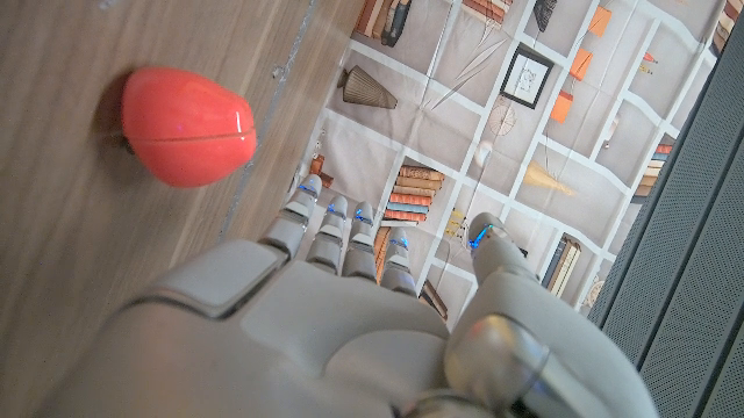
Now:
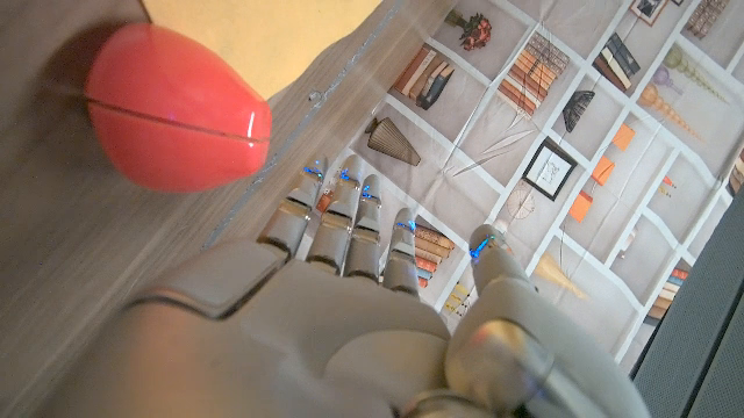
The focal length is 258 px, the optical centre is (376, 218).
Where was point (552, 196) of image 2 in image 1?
[532, 104]
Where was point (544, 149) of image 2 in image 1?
[519, 57]
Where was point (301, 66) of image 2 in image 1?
[258, 49]
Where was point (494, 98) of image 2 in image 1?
[460, 14]
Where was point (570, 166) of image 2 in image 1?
[546, 68]
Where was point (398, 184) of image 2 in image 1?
[380, 131]
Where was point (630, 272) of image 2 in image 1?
[615, 159]
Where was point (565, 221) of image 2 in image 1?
[547, 125]
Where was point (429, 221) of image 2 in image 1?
[417, 159]
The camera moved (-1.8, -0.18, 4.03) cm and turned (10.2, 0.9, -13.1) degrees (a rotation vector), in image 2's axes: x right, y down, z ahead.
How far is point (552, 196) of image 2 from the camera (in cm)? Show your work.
Match in image 1: (532, 104)
Lens distortion: small, but non-square pixels can throw off triangulation
Depth ≈ 61.1 cm
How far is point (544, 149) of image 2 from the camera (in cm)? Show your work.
Match in image 1: (519, 57)
Lens distortion: small, but non-square pixels can throw off triangulation
Depth ≈ 61.1 cm
